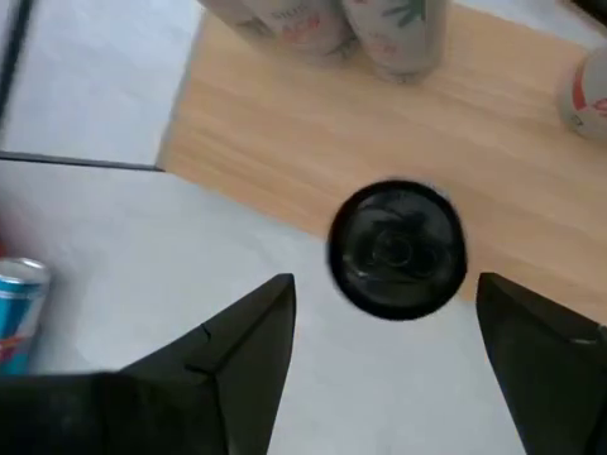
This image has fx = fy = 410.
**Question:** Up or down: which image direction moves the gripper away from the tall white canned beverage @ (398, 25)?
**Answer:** down

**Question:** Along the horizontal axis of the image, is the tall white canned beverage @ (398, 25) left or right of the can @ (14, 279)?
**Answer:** right

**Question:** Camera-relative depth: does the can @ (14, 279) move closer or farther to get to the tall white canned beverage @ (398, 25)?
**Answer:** closer

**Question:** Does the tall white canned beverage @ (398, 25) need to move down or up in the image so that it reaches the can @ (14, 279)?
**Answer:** down

